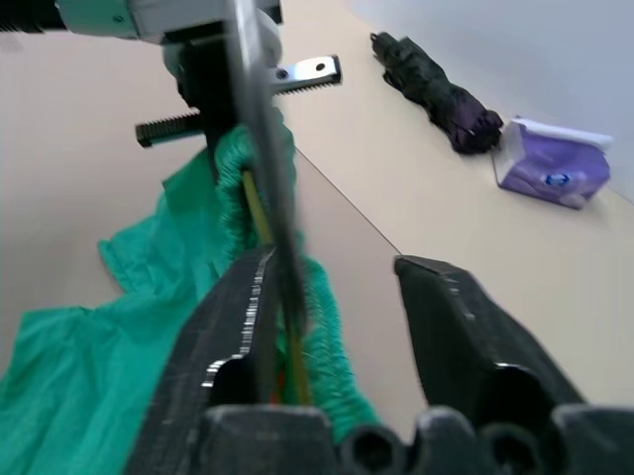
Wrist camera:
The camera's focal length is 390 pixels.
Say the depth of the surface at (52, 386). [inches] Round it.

About 10 in.

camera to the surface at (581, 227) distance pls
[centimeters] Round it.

It's about 50 cm away.

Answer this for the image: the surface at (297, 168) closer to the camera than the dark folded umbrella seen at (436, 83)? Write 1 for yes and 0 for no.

1

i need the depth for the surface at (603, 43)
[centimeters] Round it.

That's 52 cm.

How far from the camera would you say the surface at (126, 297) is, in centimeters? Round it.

It's 30 cm away.

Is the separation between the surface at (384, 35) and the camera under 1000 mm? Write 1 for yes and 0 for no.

1

